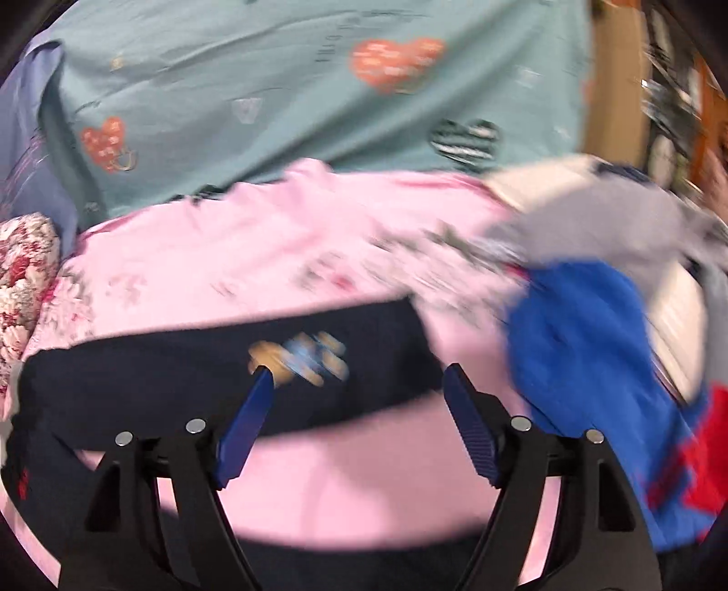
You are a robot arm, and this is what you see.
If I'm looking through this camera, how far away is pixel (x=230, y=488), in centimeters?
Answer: approx. 16.5 cm
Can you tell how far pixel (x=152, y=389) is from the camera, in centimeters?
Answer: approx. 21.5 cm
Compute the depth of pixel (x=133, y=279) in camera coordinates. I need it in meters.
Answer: approx. 0.313 m
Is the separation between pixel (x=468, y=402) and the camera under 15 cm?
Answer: yes
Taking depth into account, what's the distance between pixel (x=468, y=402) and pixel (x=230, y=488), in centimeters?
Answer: approx. 19.9 cm
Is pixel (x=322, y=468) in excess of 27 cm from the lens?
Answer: no
